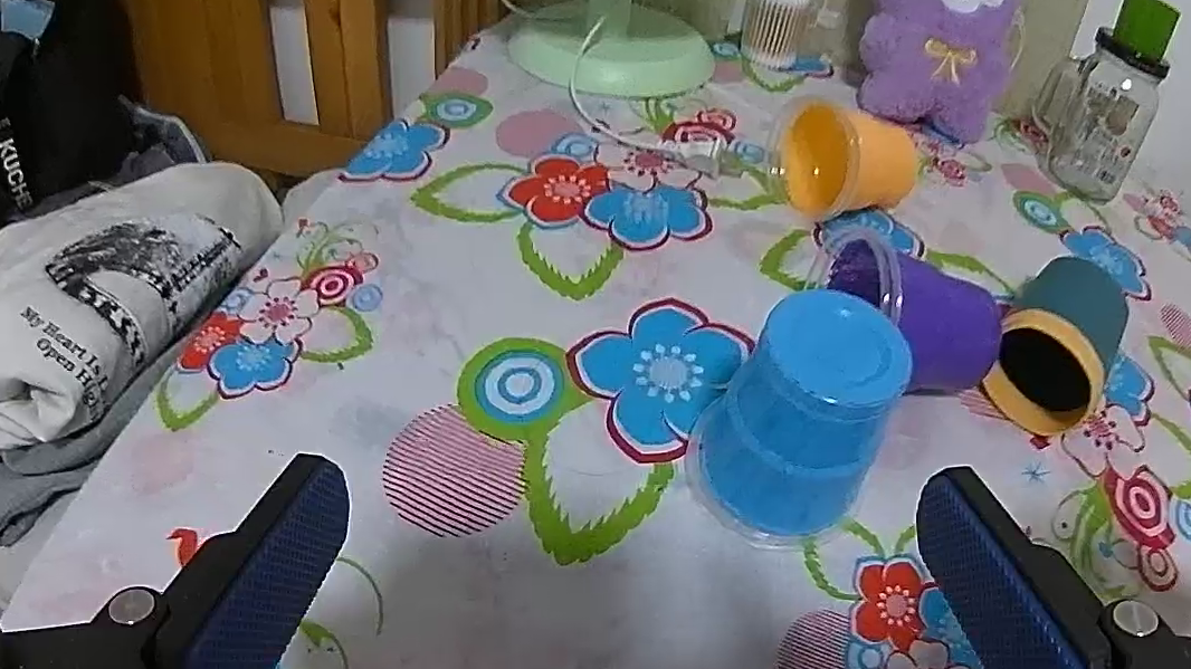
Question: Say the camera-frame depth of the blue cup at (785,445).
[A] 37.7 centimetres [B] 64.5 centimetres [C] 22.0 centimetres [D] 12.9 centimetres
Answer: C

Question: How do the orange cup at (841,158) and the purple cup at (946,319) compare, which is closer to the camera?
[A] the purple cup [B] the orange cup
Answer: A

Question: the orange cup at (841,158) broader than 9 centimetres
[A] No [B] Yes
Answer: A

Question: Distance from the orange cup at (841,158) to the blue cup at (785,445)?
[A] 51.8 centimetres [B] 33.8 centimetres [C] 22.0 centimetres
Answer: C

